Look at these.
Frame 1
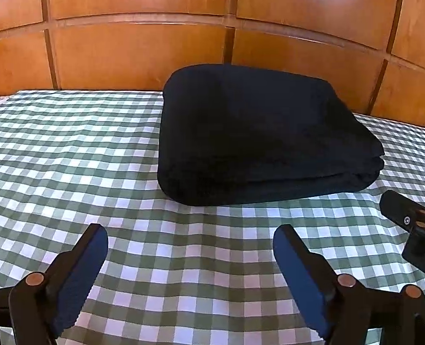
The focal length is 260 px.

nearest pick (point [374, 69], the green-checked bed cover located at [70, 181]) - The green-checked bed cover located at [70, 181]
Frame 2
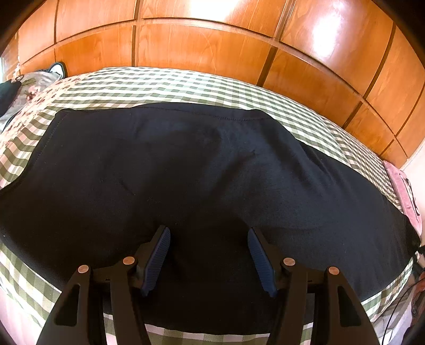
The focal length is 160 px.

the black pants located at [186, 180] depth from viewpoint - 14.0 centimetres
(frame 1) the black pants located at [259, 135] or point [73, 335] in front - Point [73, 335]
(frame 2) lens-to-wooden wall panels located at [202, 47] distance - 32.9 centimetres
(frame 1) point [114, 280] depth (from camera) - 21.0 centimetres
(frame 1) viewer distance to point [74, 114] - 40.9 centimetres
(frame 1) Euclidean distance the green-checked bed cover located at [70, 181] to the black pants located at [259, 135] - 24.0 centimetres
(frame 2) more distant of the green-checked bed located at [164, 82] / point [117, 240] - The green-checked bed located at [164, 82]
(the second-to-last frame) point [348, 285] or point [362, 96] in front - Point [348, 285]
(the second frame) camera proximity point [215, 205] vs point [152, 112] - Point [215, 205]
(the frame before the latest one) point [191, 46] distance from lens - 47.1 centimetres
